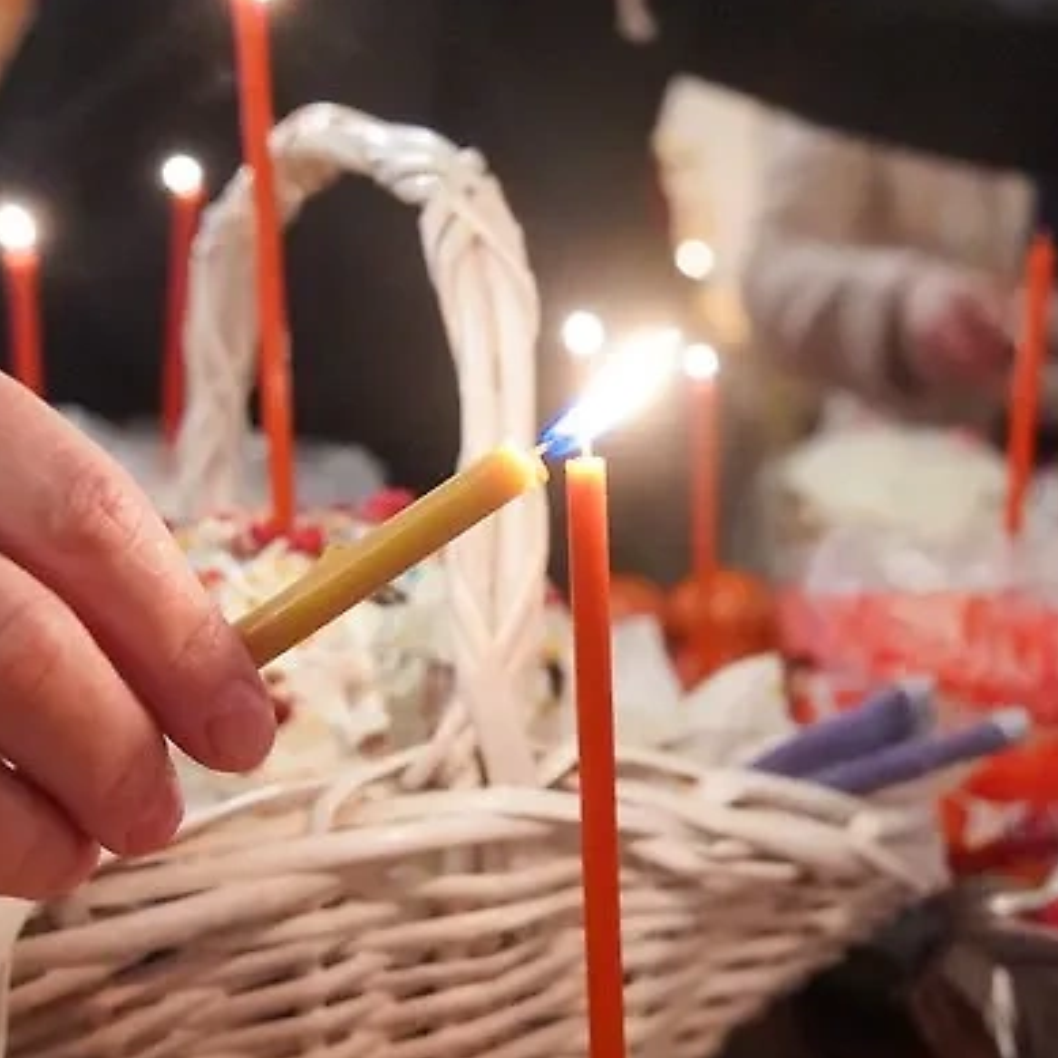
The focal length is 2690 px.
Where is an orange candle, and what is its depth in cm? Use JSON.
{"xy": [596, 844], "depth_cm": 51.3}
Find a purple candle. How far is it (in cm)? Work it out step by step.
Location: (926, 754)
Edge pixels: (817, 781), (1032, 724)
Apparent size = √((1032 - 817)² + (781 - 724)²) = 222 px
True size ≈ 5.4 cm
Depth = focal length × true size / apparent size = 2690 × 5.4 / 222 = 65.4 cm
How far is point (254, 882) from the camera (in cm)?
55.6
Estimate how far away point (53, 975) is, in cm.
55.2
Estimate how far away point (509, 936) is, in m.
0.600
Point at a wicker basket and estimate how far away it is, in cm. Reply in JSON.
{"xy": [417, 849], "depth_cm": 56.5}
